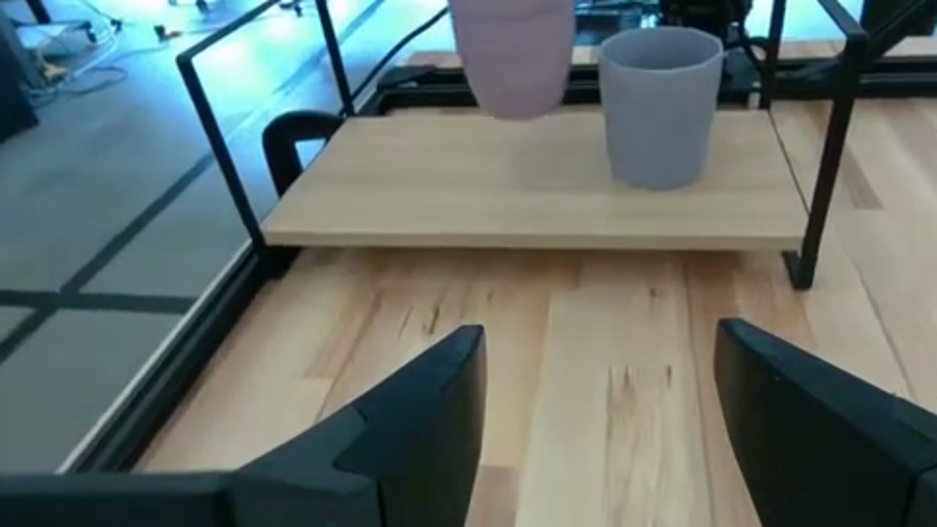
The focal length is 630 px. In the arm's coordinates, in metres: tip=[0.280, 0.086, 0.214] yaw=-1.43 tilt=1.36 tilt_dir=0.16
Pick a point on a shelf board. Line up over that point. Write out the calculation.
Shelf board: pixel (533, 199)
Where the gripper would land: below the picture
Offset right in the picture ~ -0.028 m
Offset up in the picture ~ 0.339 m
Picture right, in the arm's axes = (cos(yaw), sin(yaw)) = (cos(-1.43), sin(-1.43)) = (0.140, -0.990)
Picture up, in the arm's axes = (-sin(yaw), cos(yaw)) = (0.990, 0.140)
Move = offset right * picture right + offset up * picture up = -0.028 * (0.140, -0.990) + 0.339 * (0.990, 0.140) = (0.332, 0.075) m
Target = tip + move = (0.280, 0.086) + (0.332, 0.075) = (0.612, 0.161) m
Length of the move = sqrt(0.332**2 + 0.075**2) = 0.340 m
Lined up to begin with (within 0.02 m)? 0.340 >= 0.02, so no
